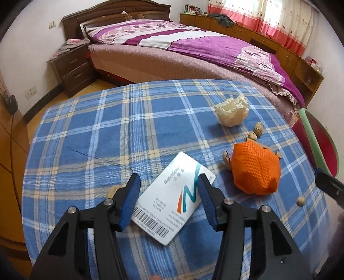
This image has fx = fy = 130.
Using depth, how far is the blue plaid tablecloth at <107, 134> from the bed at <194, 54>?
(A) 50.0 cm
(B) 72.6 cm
(B) 72.6 cm
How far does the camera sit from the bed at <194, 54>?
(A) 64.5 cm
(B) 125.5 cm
(A) 64.5 cm
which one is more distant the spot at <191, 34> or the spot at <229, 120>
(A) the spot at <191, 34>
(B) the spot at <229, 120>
(A) the spot at <191, 34>
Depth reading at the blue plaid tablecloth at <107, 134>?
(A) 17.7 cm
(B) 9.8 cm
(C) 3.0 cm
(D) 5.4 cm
(A) 17.7 cm
